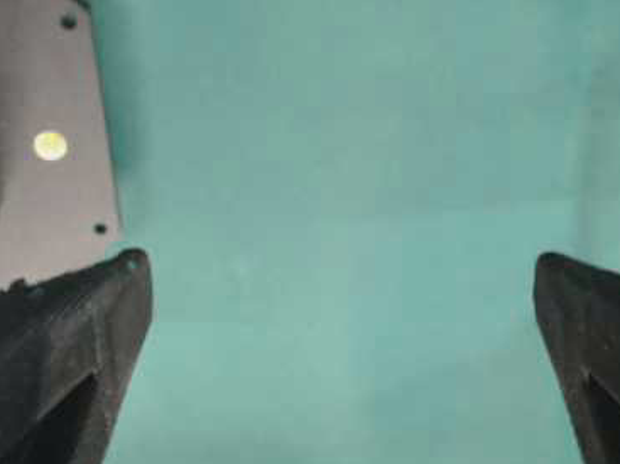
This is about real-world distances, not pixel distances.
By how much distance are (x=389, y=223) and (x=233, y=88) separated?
85 mm

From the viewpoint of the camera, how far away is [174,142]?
404 mm

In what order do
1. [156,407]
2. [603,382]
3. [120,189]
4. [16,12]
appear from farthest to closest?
1. [156,407]
2. [120,189]
3. [16,12]
4. [603,382]

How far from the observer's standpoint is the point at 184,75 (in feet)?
1.282

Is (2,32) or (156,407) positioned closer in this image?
(2,32)

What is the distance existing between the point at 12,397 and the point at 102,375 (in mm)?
30

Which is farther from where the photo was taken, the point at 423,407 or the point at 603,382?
the point at 423,407

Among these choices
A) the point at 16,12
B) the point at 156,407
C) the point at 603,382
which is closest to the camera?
the point at 603,382

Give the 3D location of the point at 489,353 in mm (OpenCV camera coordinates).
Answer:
(78, 53, 467)

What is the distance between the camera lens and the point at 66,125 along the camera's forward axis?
1.256 feet

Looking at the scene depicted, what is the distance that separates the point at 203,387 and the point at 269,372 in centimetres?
2.9

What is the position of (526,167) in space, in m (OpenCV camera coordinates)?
(0.085, -0.025, 0.422)

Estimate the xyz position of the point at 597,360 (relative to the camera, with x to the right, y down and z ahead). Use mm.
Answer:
(35, 16, 132)

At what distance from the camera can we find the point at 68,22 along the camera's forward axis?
0.369 m

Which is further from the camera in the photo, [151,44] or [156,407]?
[156,407]

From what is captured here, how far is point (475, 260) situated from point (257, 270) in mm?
90

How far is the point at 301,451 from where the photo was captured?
487 mm

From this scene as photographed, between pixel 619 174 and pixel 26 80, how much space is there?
23.0 centimetres

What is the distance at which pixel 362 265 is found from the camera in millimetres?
439

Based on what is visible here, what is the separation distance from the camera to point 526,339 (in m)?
0.465

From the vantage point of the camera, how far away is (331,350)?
0.460 m

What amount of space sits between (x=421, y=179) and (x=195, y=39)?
0.341ft

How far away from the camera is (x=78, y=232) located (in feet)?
1.325
